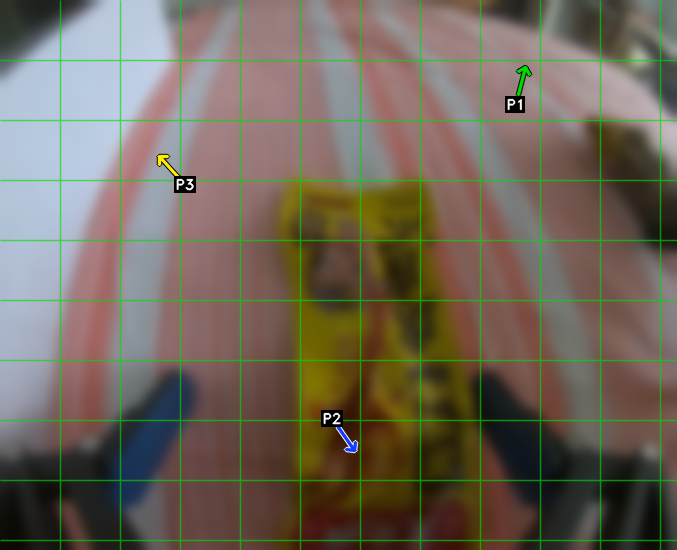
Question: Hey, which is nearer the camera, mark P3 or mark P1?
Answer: mark P3

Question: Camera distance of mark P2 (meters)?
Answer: 0.10m

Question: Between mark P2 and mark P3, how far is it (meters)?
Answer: 0.19m

